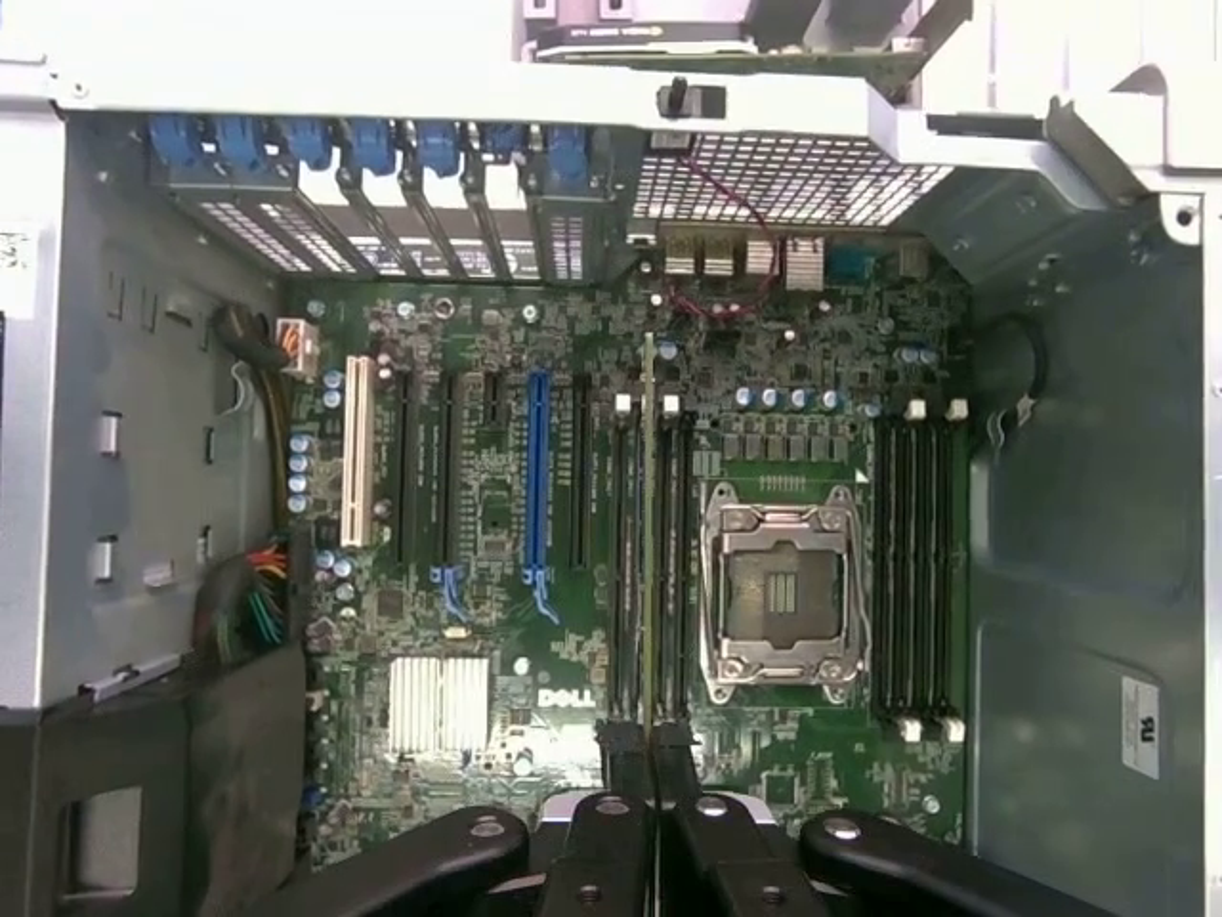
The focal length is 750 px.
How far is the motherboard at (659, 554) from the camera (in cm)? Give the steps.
Real span: about 30.5 cm
Endpoints: (316, 569), (965, 542)
Span in the image = sqrt((965 - 316)^2 + (569 - 542)^2) = 650 px
Distance = focal length * real span / span in the image = 750 * 30.5 / 650 = 35.2 cm
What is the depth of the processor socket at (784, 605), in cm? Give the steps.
Real span: about 8.3 cm
Endpoints: (784, 507), (784, 684)
Span in the image = 684 - 507 = 177 px
Distance = focal length * real span / span in the image = 750 * 8.3 / 177 = 35.2 cm
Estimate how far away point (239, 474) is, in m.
0.316
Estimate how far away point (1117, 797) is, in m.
0.258
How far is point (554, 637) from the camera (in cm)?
35.1
